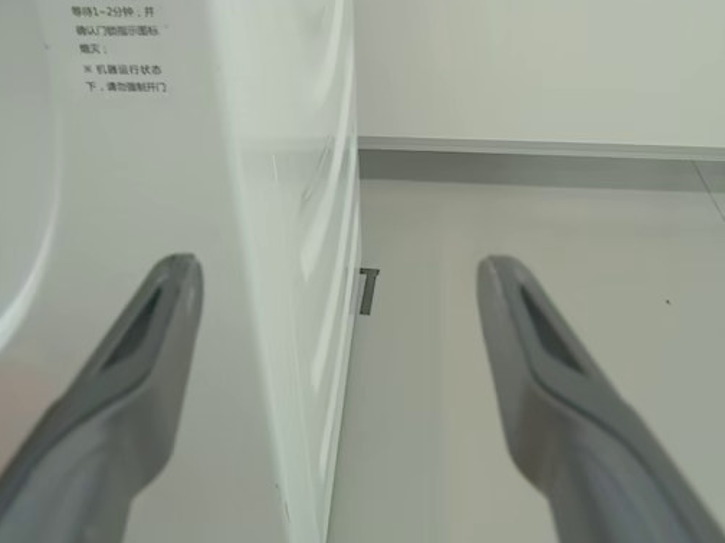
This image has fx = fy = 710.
Judging by eye, the spot at pixel x=655, y=480 is 7 cm from the camera.
Judging by eye, the spot at pixel x=705, y=128 is 89 cm from the camera.
Judging by eye, the spot at pixel x=71, y=516 is 6 cm from the camera.
Judging by eye, the spot at pixel x=698, y=119 is 88 cm from the camera.
Judging by eye, the spot at pixel x=140, y=26 is 22 cm from the camera.
